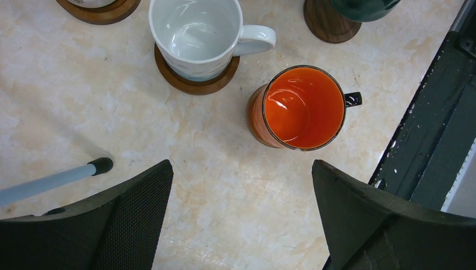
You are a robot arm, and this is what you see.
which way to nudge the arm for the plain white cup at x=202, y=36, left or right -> Left.
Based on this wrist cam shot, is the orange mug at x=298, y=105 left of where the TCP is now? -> No.
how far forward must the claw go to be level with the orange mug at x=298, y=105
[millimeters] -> About 162 mm.
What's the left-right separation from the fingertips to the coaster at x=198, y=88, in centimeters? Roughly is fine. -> Left by 6 cm.
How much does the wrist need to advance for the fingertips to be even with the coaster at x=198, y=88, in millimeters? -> About 166 mm.
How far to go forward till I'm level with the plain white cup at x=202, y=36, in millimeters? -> About 219 mm.
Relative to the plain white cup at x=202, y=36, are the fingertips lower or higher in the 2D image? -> Lower.
